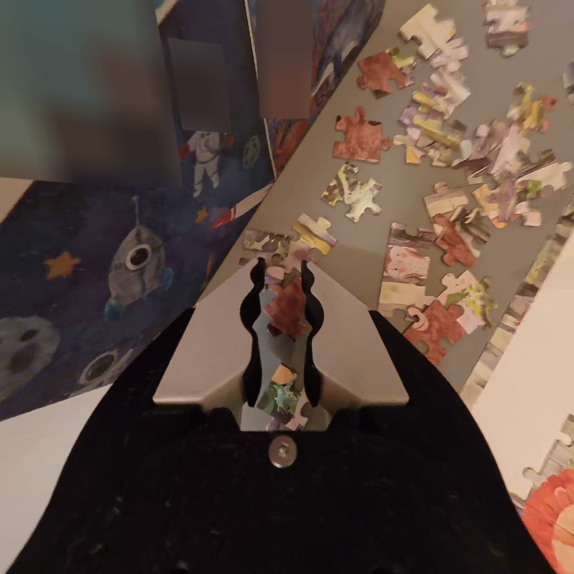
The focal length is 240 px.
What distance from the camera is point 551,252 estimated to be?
0.582 feet

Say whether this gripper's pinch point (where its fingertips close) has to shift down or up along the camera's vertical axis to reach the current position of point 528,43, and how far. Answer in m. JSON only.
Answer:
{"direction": "up", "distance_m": 0.178}

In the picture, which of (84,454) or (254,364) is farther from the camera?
(254,364)

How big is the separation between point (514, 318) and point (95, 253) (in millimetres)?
243

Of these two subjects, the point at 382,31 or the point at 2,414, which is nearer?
the point at 2,414

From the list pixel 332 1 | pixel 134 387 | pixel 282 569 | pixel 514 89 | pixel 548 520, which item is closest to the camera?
pixel 282 569

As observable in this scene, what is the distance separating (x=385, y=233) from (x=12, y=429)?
0.269 m

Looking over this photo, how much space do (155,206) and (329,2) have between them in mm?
127

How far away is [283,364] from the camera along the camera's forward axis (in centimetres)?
16.0

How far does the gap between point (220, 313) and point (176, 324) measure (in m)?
0.016

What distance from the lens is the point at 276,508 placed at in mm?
43

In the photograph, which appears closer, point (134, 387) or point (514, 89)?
point (134, 387)

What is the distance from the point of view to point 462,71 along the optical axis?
0.185m

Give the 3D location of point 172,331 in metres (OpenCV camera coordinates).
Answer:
(-0.040, 0.016, 0.084)

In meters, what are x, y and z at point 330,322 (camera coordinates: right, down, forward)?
(0.016, 0.013, 0.089)

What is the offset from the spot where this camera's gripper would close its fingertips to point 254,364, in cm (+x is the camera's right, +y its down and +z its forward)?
(-1.0, 3.8, -7.8)

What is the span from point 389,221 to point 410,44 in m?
0.141

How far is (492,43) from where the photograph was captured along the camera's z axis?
188 mm

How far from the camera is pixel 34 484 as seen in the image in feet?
0.474

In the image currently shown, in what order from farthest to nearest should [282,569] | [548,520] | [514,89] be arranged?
[514,89] > [548,520] > [282,569]

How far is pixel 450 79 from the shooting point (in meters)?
0.184

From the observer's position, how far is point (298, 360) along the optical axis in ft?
0.526

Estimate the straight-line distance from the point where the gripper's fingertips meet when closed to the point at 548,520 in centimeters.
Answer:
24.5

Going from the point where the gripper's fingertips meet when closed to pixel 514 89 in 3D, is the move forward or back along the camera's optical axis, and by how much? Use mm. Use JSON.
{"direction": "forward", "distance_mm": 34}

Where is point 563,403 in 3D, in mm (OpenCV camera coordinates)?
(194, 82, 169)

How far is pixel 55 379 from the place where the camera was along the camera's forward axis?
8.6cm

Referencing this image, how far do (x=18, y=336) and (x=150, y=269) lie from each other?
4.4cm
